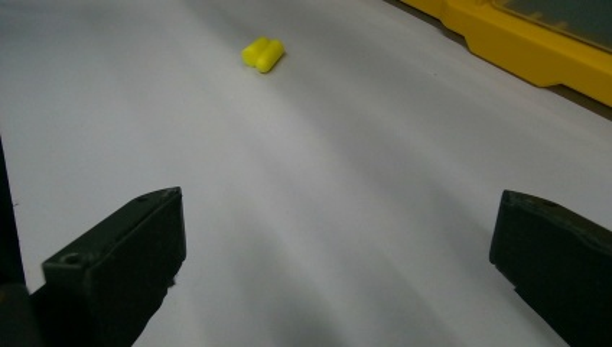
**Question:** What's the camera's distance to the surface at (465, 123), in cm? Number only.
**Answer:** 17.4

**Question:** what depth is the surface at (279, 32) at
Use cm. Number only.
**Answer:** 24.7

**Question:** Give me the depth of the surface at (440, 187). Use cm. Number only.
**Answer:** 15.1

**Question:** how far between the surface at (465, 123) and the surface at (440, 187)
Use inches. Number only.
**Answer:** 1.9

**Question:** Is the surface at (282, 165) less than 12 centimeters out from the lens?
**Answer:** No.

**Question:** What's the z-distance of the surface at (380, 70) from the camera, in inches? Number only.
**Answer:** 8.2

